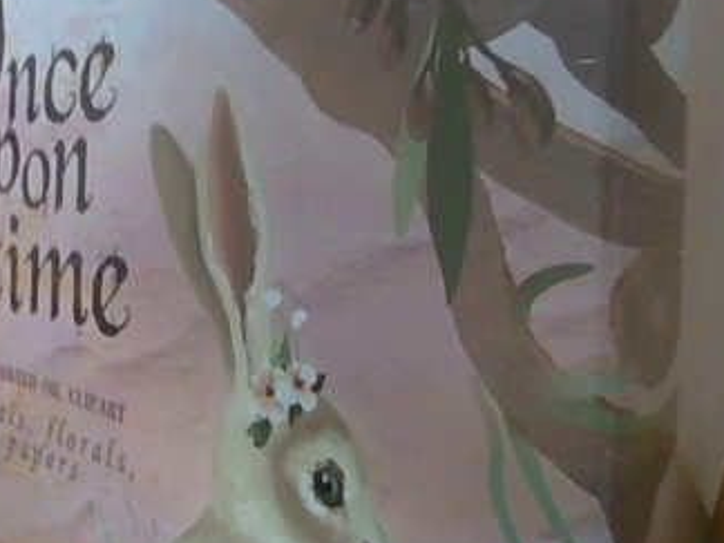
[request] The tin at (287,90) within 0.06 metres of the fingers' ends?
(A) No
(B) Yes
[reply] B
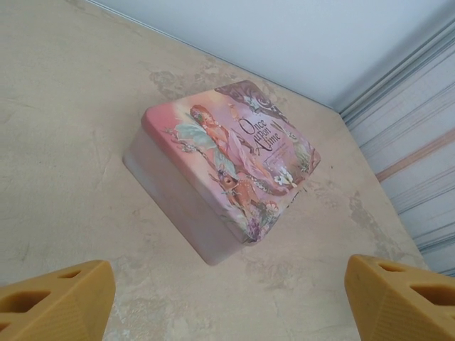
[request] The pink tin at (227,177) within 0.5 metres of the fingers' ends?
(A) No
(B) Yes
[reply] B
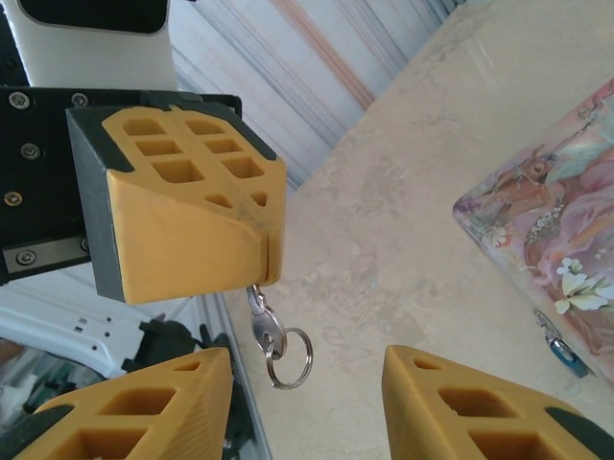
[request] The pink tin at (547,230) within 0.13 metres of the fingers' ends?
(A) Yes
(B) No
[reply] B
